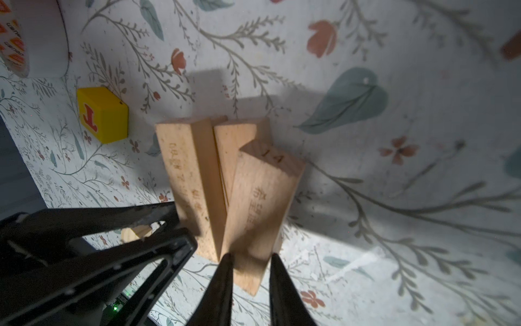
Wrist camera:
(1) Up or down in my own frame, to aim at the numbered plank at (268, 171)?
[A] up [B] down
Solution: [A] up
(2) Up or down in my own frame, to aim at the tape roll?
[A] down [B] up
Solution: [B] up
(3) Up or down in my own frame, to aim at the yellow block at (104, 111)?
[A] down [B] up
Solution: [B] up
(4) Is the yellow block at (104, 111) left or right of the gripper, and by how much?
[A] left by 10.2 centimeters [B] right by 10.2 centimeters
Solution: [A] left by 10.2 centimeters
(5) tcp to the yellow block at (104, 111) along the approach axis, how far
[A] 6.8 centimeters [B] 3.0 centimeters [C] 10.3 centimeters [D] 4.6 centimeters
Solution: [A] 6.8 centimeters
(6) How far should the end effector advance along its axis to be level with the tape roll?
[A] 10.4 centimeters [B] 17.4 centimeters
Solution: [A] 10.4 centimeters
